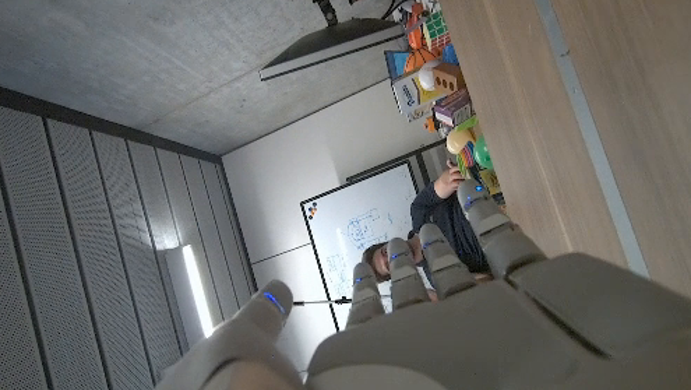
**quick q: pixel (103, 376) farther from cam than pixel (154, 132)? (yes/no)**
no

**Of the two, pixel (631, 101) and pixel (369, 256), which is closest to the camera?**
pixel (631, 101)

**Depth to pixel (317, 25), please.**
roughly 1.60m

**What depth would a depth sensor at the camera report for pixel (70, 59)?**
roughly 1.29m

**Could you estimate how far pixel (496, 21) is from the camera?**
roughly 0.33m

